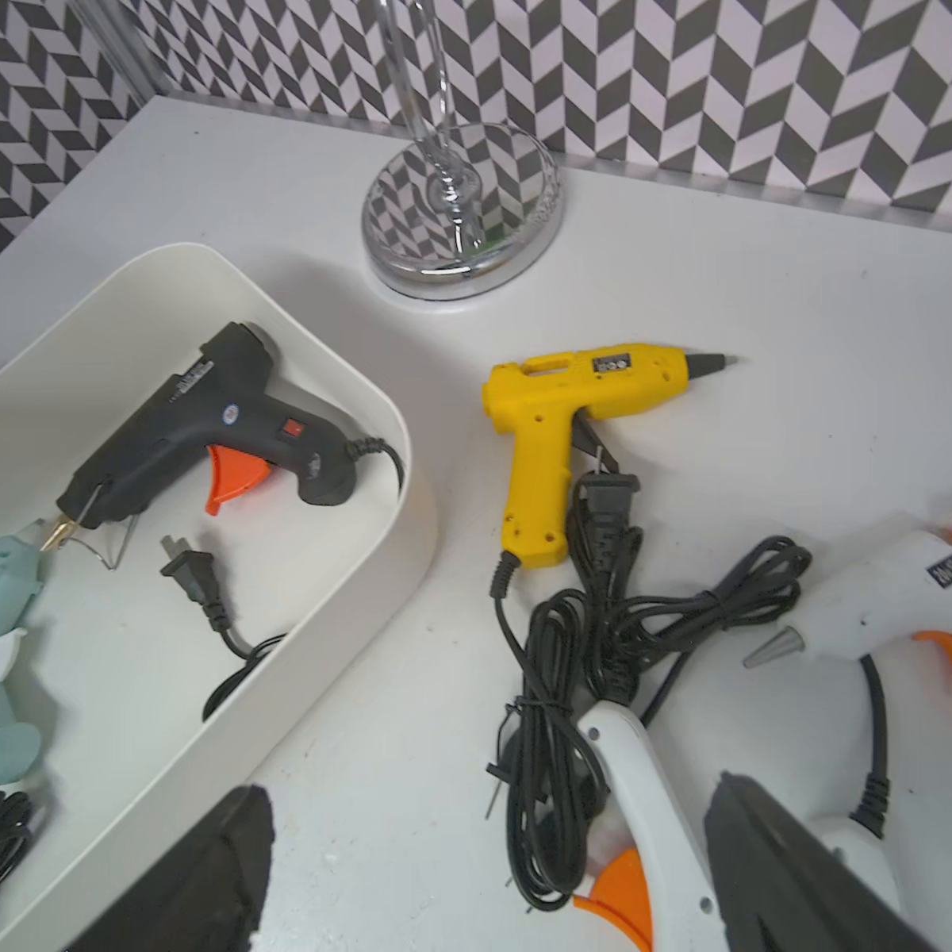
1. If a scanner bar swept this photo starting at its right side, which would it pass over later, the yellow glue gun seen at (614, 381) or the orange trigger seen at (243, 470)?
The orange trigger
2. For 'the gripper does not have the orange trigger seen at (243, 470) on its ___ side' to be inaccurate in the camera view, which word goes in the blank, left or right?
Left
